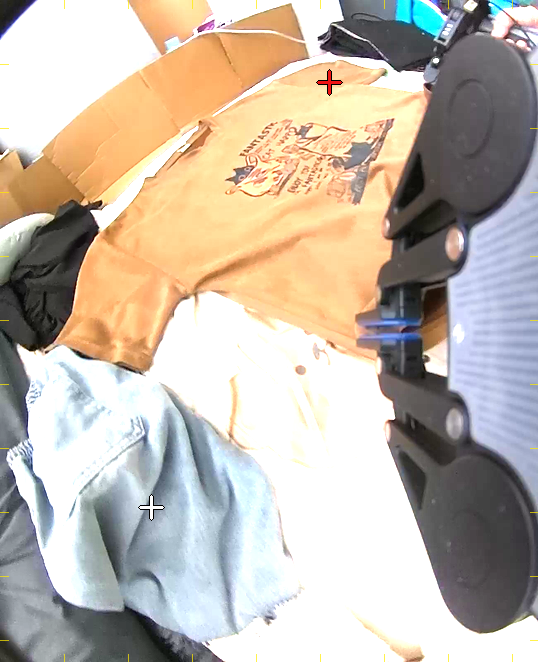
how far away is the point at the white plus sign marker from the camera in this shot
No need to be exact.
About 0.20 m.
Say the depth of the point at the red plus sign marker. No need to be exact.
Somewhere near 0.48 m.
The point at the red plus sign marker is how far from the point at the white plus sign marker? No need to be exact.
It comes to 0.76 m.
